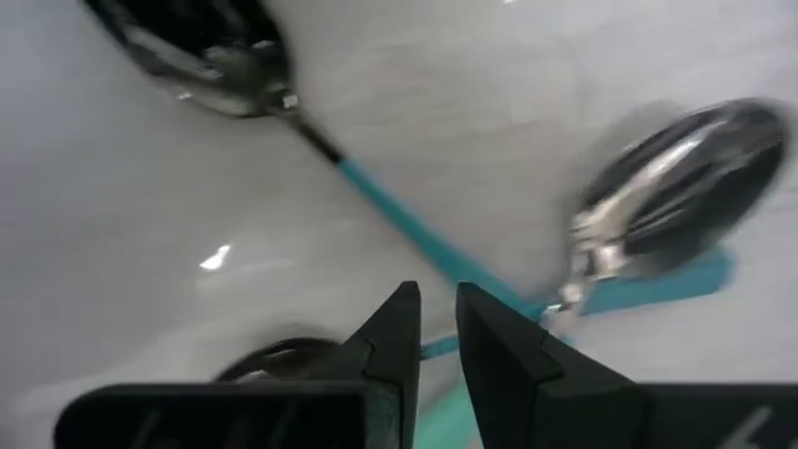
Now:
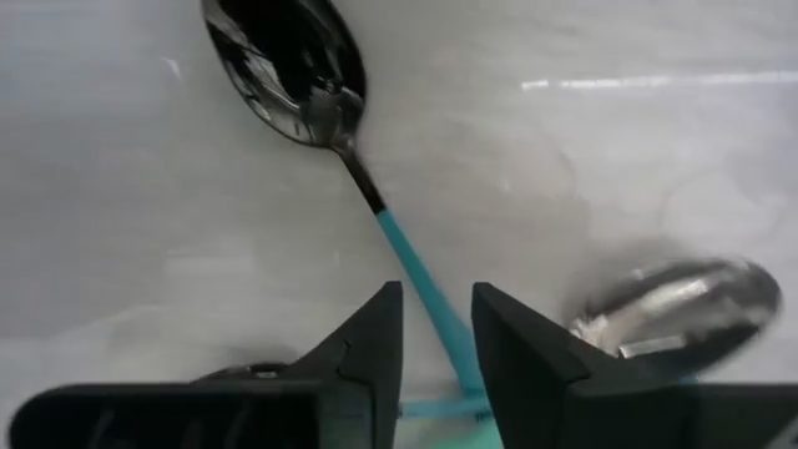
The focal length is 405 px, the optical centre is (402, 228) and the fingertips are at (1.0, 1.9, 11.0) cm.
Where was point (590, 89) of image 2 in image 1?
out of view
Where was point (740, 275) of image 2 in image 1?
[731, 116]
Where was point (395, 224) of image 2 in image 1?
[360, 173]
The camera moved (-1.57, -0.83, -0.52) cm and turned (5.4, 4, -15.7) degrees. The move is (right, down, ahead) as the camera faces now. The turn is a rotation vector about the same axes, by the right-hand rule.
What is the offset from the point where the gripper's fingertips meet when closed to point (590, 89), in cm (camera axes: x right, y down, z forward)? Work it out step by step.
Same point in image 1: out of view, so can't triangulate
Depth by eye: about 12.5 cm
Right of the camera = (x - centre x) * depth / focal length = (590 - 402) * 12.5 / 405 = 5.8 cm
Down from the camera = (y - centre y) * depth / focal length = (89 - 228) * 12.5 / 405 = -4.3 cm
Offset = (right, down, depth) - fingertips = (5.8, -4.3, 12.5) - (1.0, 1.9, 11.0) = (4.8, -6.2, 1.5) cm
Between the fingers? no
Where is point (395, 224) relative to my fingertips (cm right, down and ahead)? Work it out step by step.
Same point in image 1: (360, 173)
Lens distortion: small
With the camera's turn undone = (360, 173) rotated by (-5.4, -4, 15.7) degrees = (343, 198)
Shift in x = 343 - 395 = -52 px
Pixels from centre = 343 - 402 = -59 px
Depth = (focal length * move right - pixels from centre * move ahead) / shift = (405 * (-1.57) - (-59) * (-0.52)) / (-52) = (-635.85 - 30.68) / (-52) = -666.53 / (-52) = 12.8 cm
Right of the camera = (x - centre x) * depth / focal length = (395 - 402) * 12.8 / 405 = -0.2 cm
Down from the camera = (y - centre y) * depth / focal length = (224 - 228) * 12.8 / 405 = -0.1 cm
Offset = (right, down, depth) - fingertips = (-0.2, -0.1, 12.8) - (1.0, 1.9, 11.0) = (-1.2, -2.0, 1.8) cm
Between the fingers? no
